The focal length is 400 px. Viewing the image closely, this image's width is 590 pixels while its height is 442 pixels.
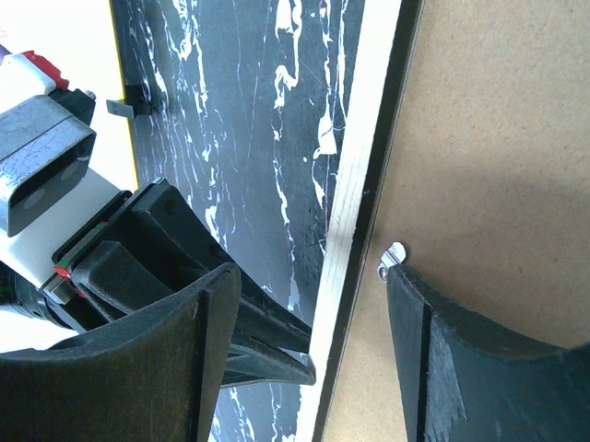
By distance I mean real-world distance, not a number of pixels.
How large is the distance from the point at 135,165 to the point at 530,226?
0.427m

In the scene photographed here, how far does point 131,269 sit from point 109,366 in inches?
4.90

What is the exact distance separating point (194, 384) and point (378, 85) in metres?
0.102

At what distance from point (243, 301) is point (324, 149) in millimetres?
87

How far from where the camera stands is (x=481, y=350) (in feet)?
0.205

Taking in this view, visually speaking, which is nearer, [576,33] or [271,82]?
[576,33]

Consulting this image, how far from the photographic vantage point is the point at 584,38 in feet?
0.274

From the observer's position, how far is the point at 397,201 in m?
0.142

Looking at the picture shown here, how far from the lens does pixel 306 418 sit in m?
0.240

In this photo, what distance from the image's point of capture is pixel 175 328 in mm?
90

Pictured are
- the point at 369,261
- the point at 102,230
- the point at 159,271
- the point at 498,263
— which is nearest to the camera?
the point at 498,263

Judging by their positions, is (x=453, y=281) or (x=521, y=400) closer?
(x=521, y=400)

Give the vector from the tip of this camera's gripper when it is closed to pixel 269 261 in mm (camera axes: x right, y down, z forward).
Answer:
(-23, 8, 119)

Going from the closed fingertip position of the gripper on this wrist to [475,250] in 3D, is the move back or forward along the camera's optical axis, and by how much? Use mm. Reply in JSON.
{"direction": "back", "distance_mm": 28}

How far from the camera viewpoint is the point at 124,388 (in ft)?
0.223

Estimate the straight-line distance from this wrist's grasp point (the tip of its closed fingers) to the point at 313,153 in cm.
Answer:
7.0

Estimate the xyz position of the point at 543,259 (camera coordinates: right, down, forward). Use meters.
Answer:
(0.068, 0.011, 0.104)

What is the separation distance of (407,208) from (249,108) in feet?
0.447

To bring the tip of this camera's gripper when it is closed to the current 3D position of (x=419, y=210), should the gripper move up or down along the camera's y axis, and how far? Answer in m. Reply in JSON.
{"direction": "up", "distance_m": 0.023}

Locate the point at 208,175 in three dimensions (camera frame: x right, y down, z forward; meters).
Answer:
(-0.067, -0.036, 0.324)

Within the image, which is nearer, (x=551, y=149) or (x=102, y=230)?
(x=551, y=149)

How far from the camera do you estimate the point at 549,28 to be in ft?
0.291

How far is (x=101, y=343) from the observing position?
0.075 metres

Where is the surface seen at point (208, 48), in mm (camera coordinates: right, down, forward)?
(-56, -113, 268)

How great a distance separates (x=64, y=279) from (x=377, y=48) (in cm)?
15.6

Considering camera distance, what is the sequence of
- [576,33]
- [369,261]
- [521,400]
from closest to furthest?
[521,400] → [576,33] → [369,261]

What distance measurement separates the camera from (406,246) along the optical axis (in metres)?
0.145
